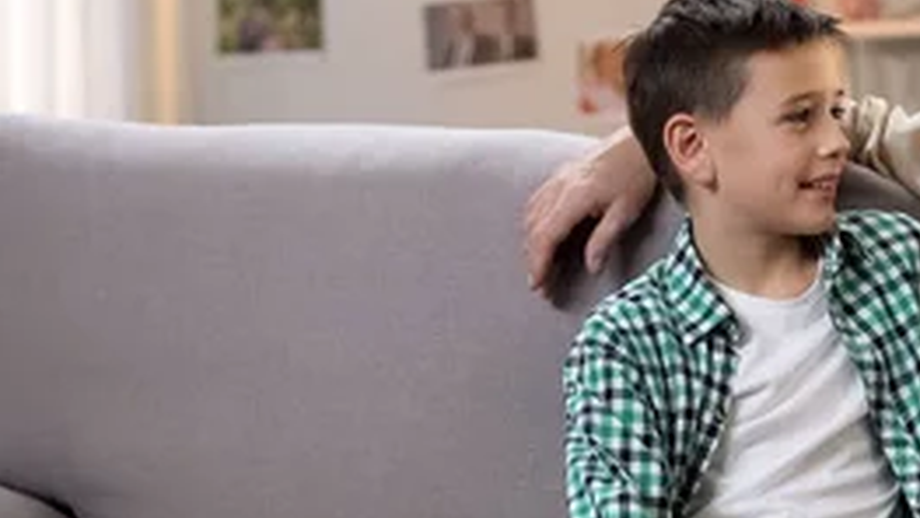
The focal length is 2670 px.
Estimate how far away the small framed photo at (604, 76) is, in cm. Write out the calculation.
Endpoints: (605, 37), (597, 117)
Physical span ≈ 16.3 cm
Apparent span = √((605 - 597)² + (117 - 37)²) = 80 px
Depth = focal length · physical span / apparent span = 2670 · 16.3 / 80 = 544.0 cm
